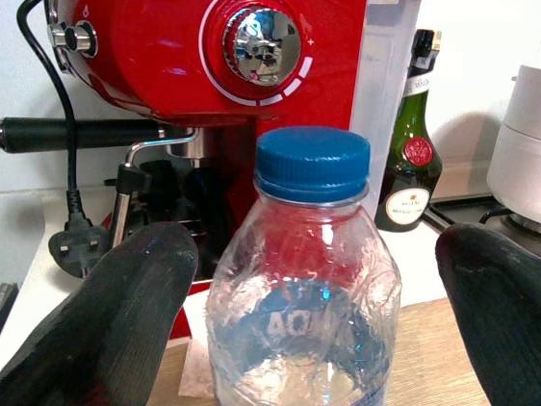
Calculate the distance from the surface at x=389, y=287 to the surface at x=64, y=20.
approx. 22.8 cm
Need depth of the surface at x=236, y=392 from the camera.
approx. 12.5 cm
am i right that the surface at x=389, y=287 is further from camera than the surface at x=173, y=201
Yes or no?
no
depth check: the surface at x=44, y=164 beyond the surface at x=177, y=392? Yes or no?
yes
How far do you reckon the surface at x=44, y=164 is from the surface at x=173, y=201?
approx. 15.2 cm
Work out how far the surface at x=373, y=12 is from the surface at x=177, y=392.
approx. 29.0 cm
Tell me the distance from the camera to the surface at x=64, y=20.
approx. 22.6 cm
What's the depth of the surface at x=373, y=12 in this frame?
approx. 25.2 cm
